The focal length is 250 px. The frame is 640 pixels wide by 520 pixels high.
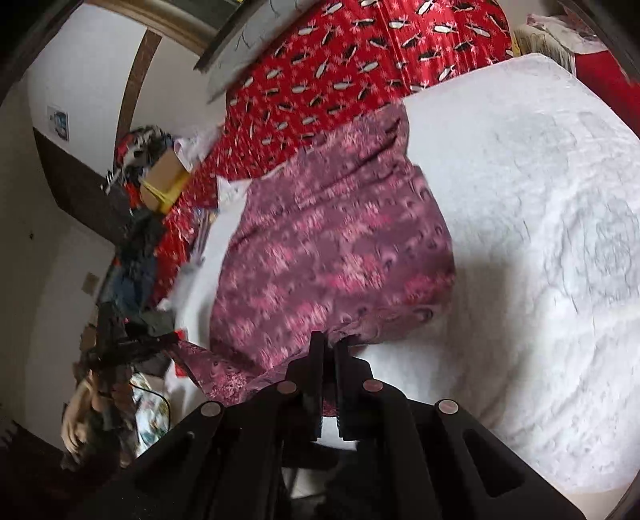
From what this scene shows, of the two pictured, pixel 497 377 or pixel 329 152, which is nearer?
pixel 497 377

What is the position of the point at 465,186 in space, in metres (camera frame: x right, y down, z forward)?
(0.142, -0.085, 0.208)

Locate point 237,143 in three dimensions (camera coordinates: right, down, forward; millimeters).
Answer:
(-281, -414, 685)

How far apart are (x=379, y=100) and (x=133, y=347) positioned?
718 mm

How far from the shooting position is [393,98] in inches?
18.25

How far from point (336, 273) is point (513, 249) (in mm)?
188

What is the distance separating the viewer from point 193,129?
916mm

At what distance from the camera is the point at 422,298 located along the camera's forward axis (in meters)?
0.199

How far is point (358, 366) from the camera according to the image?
91mm

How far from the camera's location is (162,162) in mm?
930

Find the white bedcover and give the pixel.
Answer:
(539, 224)

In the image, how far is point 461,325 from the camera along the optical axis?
164 mm

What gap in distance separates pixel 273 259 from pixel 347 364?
0.315m

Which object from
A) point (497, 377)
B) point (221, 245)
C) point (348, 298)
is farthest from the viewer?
point (221, 245)

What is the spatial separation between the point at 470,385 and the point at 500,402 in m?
0.028

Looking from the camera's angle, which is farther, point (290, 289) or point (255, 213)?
point (255, 213)

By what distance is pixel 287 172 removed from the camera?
0.502m

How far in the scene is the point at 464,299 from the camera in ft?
0.563
